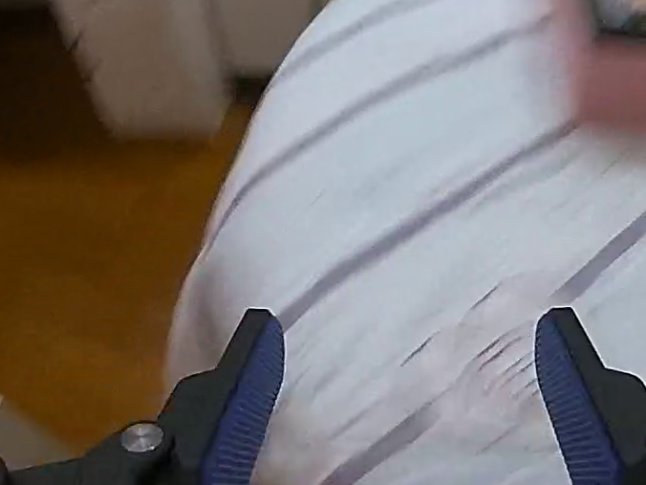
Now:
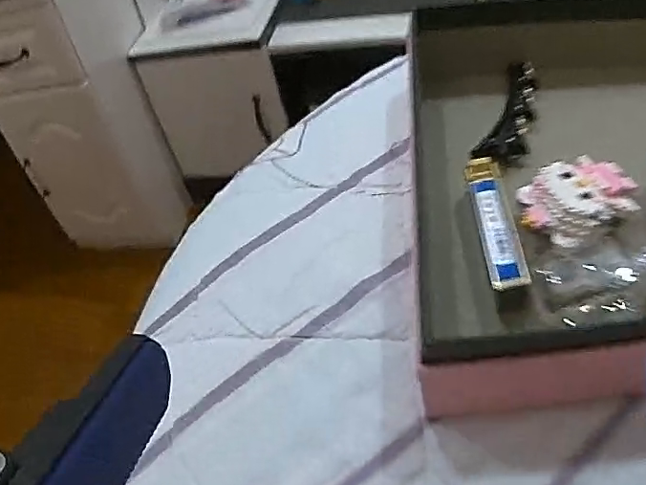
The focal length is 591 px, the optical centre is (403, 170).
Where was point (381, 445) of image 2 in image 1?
[530, 141]
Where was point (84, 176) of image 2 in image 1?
[134, 57]
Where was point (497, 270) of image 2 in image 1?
hidden
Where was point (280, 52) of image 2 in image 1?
out of view
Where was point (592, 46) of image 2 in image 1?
out of view
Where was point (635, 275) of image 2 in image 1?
out of view
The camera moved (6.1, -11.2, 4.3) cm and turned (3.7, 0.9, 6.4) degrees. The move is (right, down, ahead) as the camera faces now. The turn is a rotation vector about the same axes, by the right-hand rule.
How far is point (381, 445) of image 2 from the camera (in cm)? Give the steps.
Match in image 1: (530, 141)
Lens distortion: too large to triangulate
Depth by eye ≈ 21.7 cm
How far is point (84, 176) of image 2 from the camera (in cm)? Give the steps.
Match in image 1: (134, 57)
Lens distortion: too large to triangulate
Depth by eye ≈ 112.0 cm
